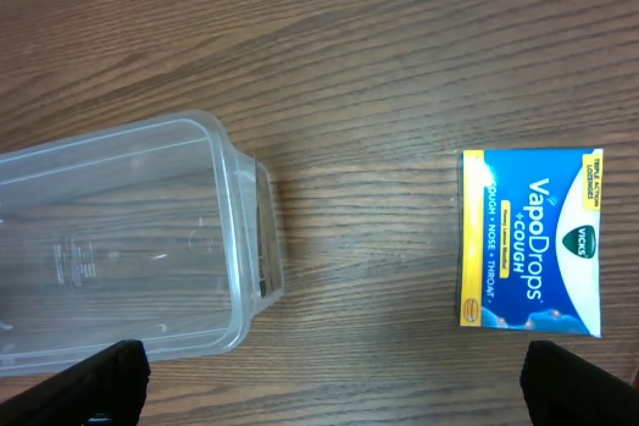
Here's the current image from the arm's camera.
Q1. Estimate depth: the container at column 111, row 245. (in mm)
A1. 340mm

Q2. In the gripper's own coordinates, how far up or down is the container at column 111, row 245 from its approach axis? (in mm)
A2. down: 92mm

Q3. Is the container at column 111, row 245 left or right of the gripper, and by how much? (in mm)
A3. left: 190mm

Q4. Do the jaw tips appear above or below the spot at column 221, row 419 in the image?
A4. above

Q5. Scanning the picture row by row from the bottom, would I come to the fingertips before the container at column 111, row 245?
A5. yes

